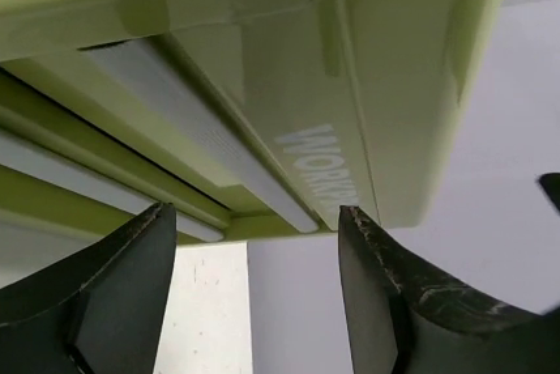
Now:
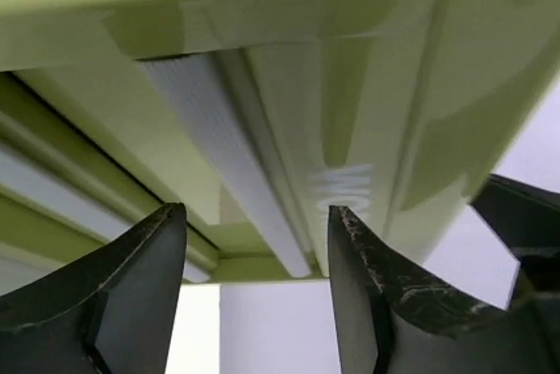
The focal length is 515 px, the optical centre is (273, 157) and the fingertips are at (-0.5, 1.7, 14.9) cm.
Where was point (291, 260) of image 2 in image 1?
[295, 217]
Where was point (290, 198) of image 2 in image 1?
[269, 159]
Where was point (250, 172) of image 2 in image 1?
[225, 138]
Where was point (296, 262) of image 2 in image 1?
[301, 218]
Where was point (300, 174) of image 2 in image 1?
[267, 138]
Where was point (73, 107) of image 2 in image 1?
[55, 88]
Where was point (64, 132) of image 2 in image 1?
[50, 110]
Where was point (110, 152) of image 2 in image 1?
[98, 124]
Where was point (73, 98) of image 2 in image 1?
[53, 81]
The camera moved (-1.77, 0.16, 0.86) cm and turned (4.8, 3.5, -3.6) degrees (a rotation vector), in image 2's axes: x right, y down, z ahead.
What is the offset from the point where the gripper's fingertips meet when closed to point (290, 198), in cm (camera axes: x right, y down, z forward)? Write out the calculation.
Match in image 1: (269, 159)
Lens distortion: small
With the camera's turn undone = (269, 159) rotated by (-4.8, -3.5, 3.6) degrees = (236, 201)
Shift in x = 236 - 290 = -54 px
Pixels from centre = 236 - 273 = -37 px
Depth = (focal length · move right - pixels from centre · move ahead) / shift = (515 · (-1.77) - (-37) · 0.86) / (-54) = (-911.55 - (-31.82)) / (-54) = -879.73 / (-54) = 16.3 cm
Right of the camera = (x - centre x) · depth / focal length = (290 - 273) · 16.3 / 515 = 0.5 cm
Down from the camera = (y - centre y) · depth / focal length = (198 - 157) · 16.3 / 515 = 1.3 cm
From the fingertips = (right, down, depth) - fingertips = (0.5, 1.3, 16.3) - (-0.5, 1.7, 14.9) = (1.0, -0.4, 1.4) cm
Between the fingers? maybe
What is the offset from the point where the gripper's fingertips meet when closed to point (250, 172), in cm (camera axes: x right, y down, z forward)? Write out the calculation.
Match in image 1: (225, 138)
Lens distortion: small
With the camera's turn undone = (225, 138) rotated by (-4.8, -3.5, 3.6) degrees = (193, 177)
Shift in x = 193 - 250 = -57 px
Pixels from centre = 193 - 273 = -80 px
Depth = (focal length · move right - pixels from centre · move ahead) / shift = (515 · (-1.77) - (-80) · 0.86) / (-57) = (-911.55 - (-68.8)) / (-57) = -842.75 / (-57) = 14.8 cm
Right of the camera = (x - centre x) · depth / focal length = (250 - 273) · 14.8 / 515 = -0.7 cm
Down from the camera = (y - centre y) · depth / focal length = (172 - 157) · 14.8 / 515 = 0.4 cm
From the fingertips = (right, down, depth) - fingertips = (-0.7, 0.4, 14.8) - (-0.5, 1.7, 14.9) = (-0.2, -1.3, -0.1) cm
Between the fingers? maybe
